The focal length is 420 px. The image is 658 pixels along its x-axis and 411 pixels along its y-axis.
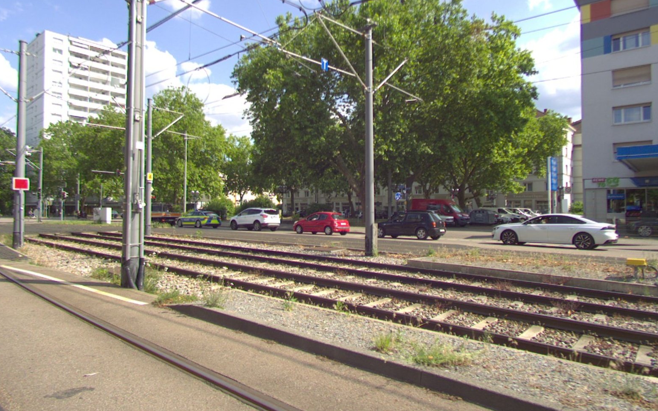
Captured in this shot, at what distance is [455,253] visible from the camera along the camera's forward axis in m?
14.3

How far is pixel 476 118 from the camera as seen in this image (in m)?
42.6

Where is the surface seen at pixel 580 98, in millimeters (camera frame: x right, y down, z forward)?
(20881, -8688, 36175)

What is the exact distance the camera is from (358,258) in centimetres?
1428

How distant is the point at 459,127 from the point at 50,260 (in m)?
35.5

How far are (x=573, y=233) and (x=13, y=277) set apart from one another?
18613 millimetres

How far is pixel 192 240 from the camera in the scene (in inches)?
837

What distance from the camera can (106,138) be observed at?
199 feet

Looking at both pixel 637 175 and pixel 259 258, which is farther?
pixel 637 175

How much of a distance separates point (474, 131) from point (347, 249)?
27.4 m

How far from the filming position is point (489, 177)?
54.0m

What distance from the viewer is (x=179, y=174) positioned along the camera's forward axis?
6714 centimetres

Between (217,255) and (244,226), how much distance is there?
56.1ft

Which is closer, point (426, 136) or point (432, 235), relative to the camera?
point (432, 235)

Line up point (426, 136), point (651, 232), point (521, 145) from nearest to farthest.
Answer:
point (651, 232) → point (426, 136) → point (521, 145)

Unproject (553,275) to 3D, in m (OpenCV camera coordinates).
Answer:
(5.06, 1.54, 9.88)

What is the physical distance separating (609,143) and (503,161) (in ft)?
52.3

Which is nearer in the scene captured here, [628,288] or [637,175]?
[628,288]

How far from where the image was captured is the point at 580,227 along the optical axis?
56.9 feet

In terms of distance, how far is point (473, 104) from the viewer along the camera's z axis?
1485 inches

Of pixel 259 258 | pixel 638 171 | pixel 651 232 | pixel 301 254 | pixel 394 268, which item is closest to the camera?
pixel 394 268

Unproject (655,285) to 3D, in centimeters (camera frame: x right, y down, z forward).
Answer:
(645, 153, 875)

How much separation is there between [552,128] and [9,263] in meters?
61.0
